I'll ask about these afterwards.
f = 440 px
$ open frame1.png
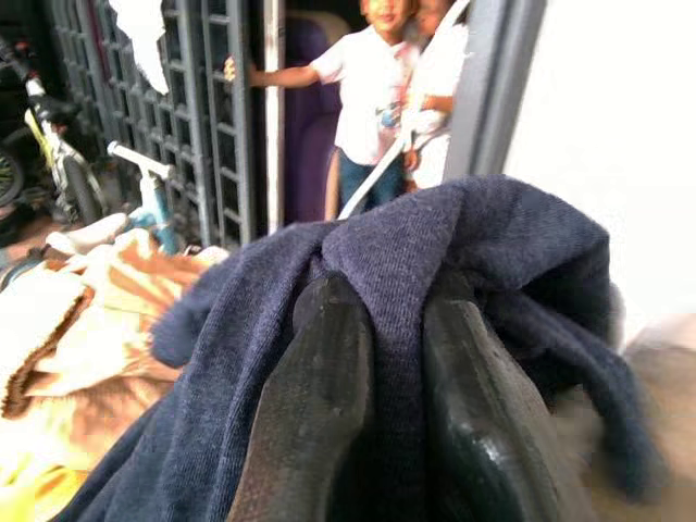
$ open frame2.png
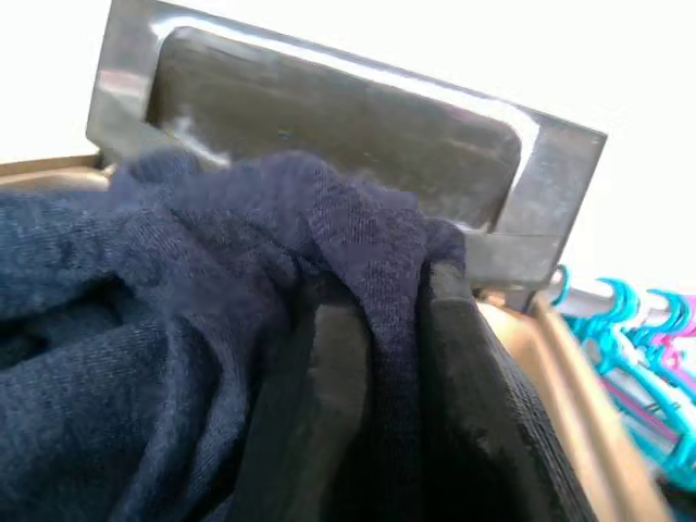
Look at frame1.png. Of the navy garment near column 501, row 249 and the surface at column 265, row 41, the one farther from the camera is the surface at column 265, row 41.
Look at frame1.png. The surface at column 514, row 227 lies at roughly 11 centimeters from the camera.
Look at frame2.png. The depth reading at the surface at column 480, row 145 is 36 centimeters.
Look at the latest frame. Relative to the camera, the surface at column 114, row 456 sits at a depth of 7 centimeters.
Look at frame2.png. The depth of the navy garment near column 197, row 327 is 7 centimeters.
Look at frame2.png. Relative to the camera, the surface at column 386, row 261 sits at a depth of 8 centimeters.
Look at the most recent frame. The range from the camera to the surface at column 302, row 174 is 9 centimeters.
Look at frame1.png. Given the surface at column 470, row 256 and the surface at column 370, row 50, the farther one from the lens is the surface at column 370, row 50.
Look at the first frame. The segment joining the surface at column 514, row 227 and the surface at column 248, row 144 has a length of 105 centimeters.
